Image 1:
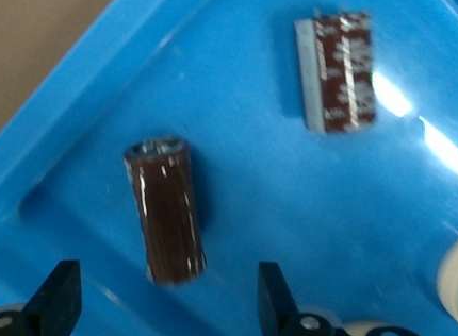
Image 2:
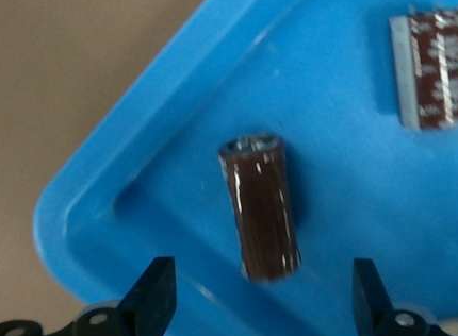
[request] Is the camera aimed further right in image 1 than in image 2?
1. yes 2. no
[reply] 1
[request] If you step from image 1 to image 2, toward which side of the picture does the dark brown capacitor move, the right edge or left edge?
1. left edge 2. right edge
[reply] 2
